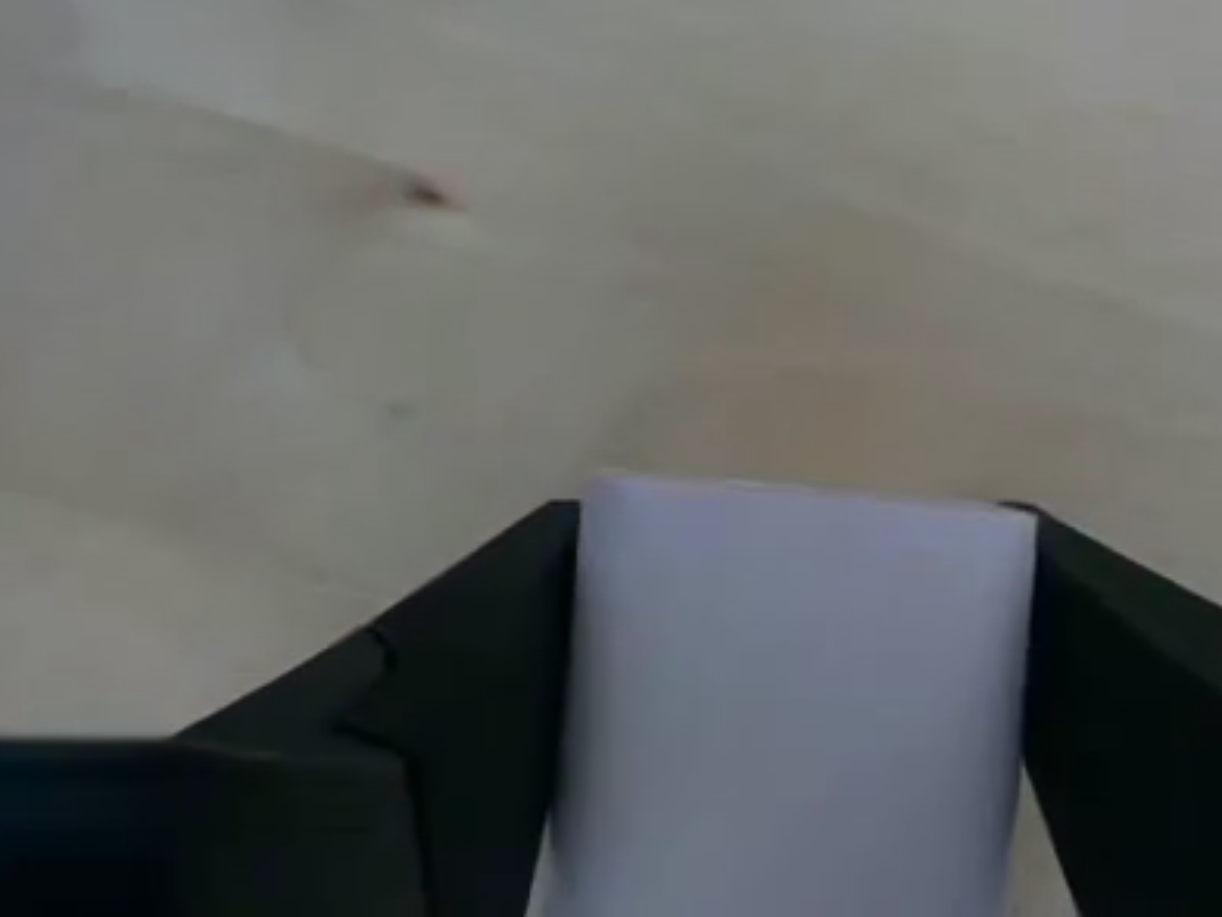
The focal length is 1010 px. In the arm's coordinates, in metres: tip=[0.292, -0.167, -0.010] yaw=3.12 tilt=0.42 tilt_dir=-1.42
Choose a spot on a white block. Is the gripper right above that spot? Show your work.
White block: at (805, 706)
Spot straight below the gripper: (779, 547)
Gap right in the picture: about 0.002 m
Gap up in the picture: about -0.011 m
Picture right, in the arm's axes = (cos(yaw), sin(yaw)) = (cos(3.12), sin(3.12)) = (-1.000, 0.022)
Picture up, in the arm's axes = (-sin(yaw), cos(yaw)) = (-0.022, -1.000)
Move = gap right * picture right + gap up * picture up = 0.002 * (-1.000, 0.022) + (-0.011) * (-0.022, -1.000) = (-0.002, 0.011) m
New position = tip + move = (0.292, -0.167) + (-0.002, 0.011) = (0.290, -0.156) m
Distance to move = sqrt((-0.002)^2 + 0.011^2) = 0.011 m
Lined up (within 0.02 m)? 0.011 < 0.02, so yes
